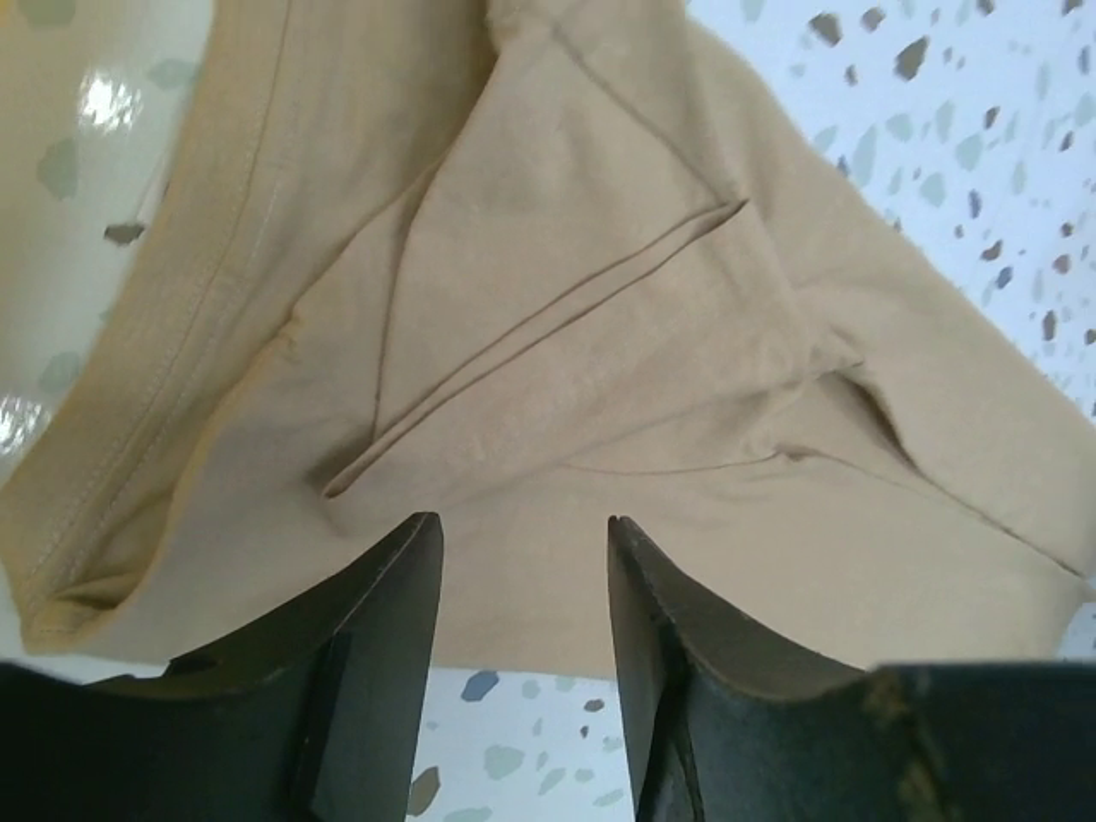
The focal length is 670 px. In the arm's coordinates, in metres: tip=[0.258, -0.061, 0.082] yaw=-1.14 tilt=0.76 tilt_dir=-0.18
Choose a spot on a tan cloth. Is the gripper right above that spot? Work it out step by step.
Tan cloth: at (511, 266)
Spot straight below the gripper: (410, 438)
Gap right in the picture: about 0.037 m
Gap up in the picture: about 0.054 m
Picture right, in the arm's axes = (cos(yaw), sin(yaw)) = (cos(-1.14), sin(-1.14)) = (0.418, -0.909)
Picture up, in the arm's axes = (-sin(yaw), cos(yaw)) = (0.909, 0.418)
Move = gap right * picture right + gap up * picture up = 0.037 * (0.418, -0.909) + 0.054 * (0.909, 0.418) = (0.065, -0.011) m
Goal = tip + move = (0.258, -0.061) + (0.065, -0.011) = (0.323, -0.072) m
Length of the move = sqrt(0.065^2 + (-0.011)^2) = 0.066 m
Lined up (within 0.02 m)? 0.066 >= 0.02, so no
